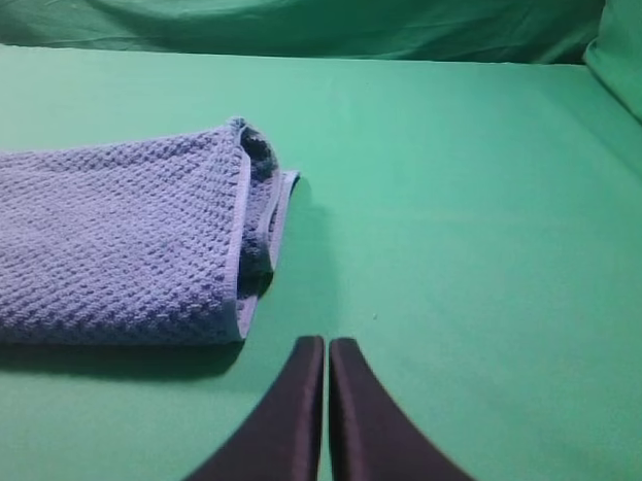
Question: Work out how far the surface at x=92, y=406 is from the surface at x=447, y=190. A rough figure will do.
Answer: roughly 294 mm

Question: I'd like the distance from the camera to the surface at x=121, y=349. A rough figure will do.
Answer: roughly 293 mm

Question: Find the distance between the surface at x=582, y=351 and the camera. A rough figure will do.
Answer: roughly 283 mm

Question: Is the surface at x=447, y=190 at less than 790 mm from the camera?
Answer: yes

